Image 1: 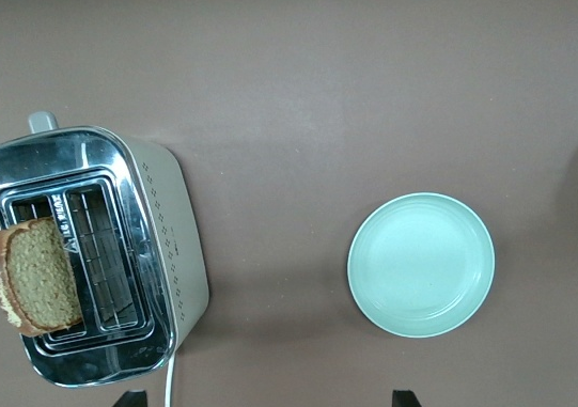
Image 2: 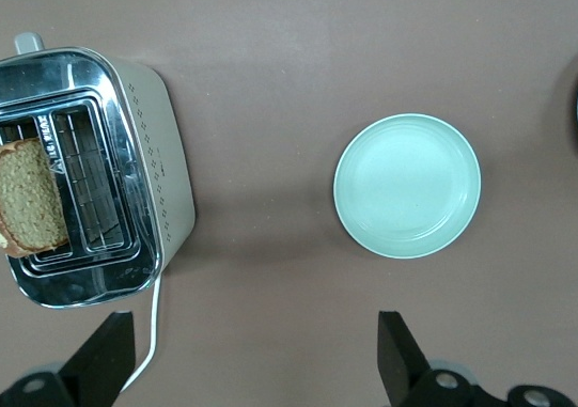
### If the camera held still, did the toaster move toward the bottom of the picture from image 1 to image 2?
no

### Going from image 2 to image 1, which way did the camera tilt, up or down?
up

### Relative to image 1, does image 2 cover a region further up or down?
down

